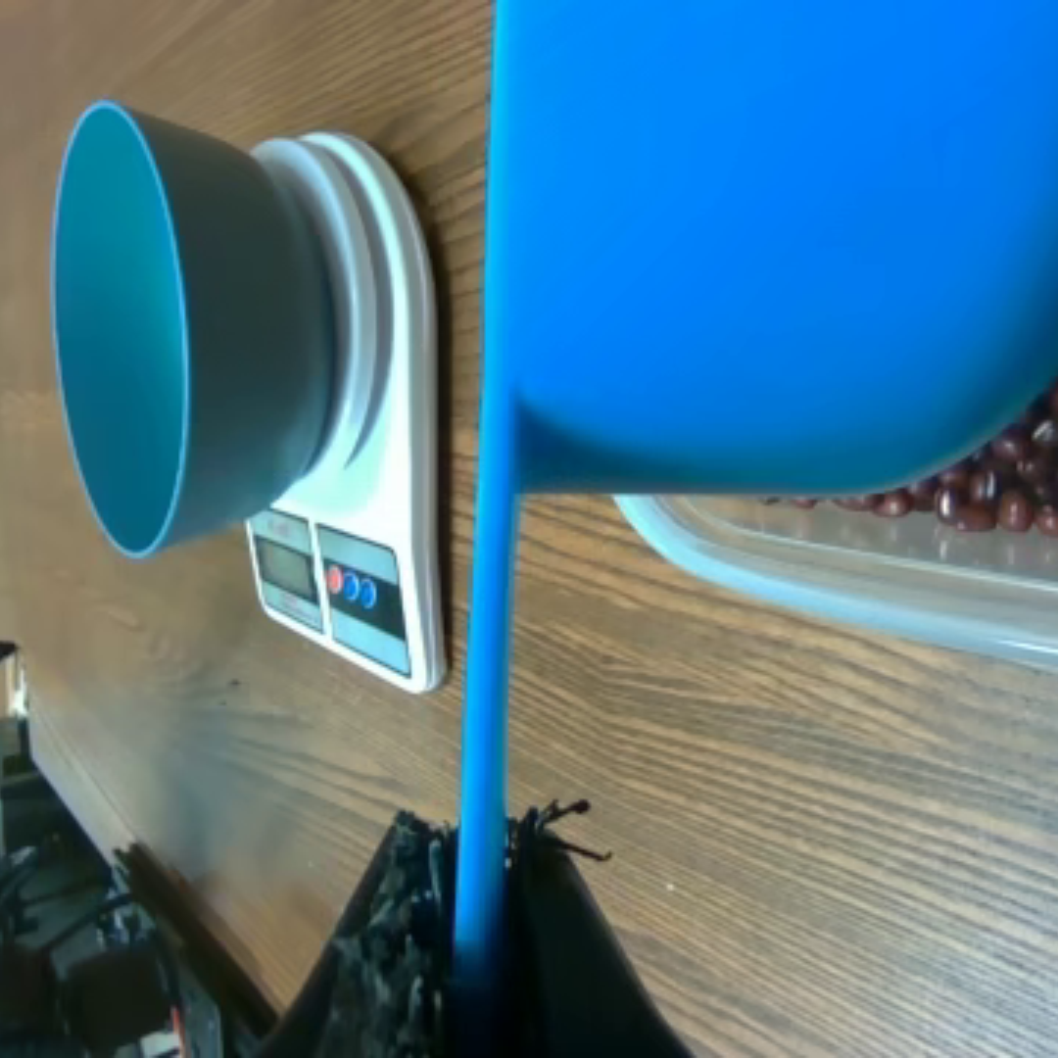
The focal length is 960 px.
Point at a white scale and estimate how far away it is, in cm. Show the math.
Location: (342, 542)
Opposite edges: (334, 133), (348, 656)
Size in pixels = sqrt((348 - 334)^2 + (656 - 133)^2) = 523 px
Real size ≈ 21.6 cm
Depth = focal length * real size / size in pixels = 960 * 21.6 / 523 = 39.6 cm
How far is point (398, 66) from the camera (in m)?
0.372
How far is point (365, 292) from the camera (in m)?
0.339
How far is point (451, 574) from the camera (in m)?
0.378
